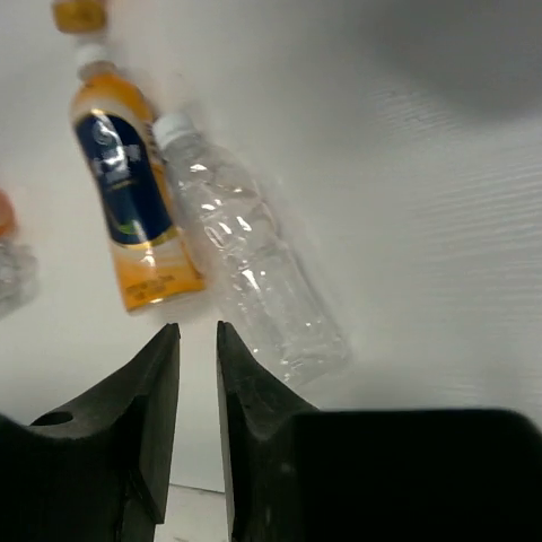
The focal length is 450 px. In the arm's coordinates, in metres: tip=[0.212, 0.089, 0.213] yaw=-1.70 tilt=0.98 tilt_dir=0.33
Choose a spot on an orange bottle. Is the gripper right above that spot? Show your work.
Orange bottle: pixel (112, 113)
Where the gripper would land: (357, 293)
Offset right in the image: about -0.158 m
Offset up in the image: about 0.133 m
Image right, in the arm's axes = (cos(yaw), sin(yaw)) = (cos(-1.70), sin(-1.70)) = (-0.129, -0.992)
Image up, in the arm's axes = (-sin(yaw), cos(yaw)) = (0.992, -0.129)
Move = offset right * image right + offset up * image up = -0.158 * (-0.129, -0.992) + 0.133 * (0.992, -0.129) = (0.152, 0.140) m
Goal = tip + move = (0.212, 0.089) + (0.152, 0.140) = (0.364, 0.229) m
Length of the move = sqrt(0.152^2 + 0.140^2) = 0.207 m
Lined up (within 0.02 m)? 0.207 >= 0.02, so no
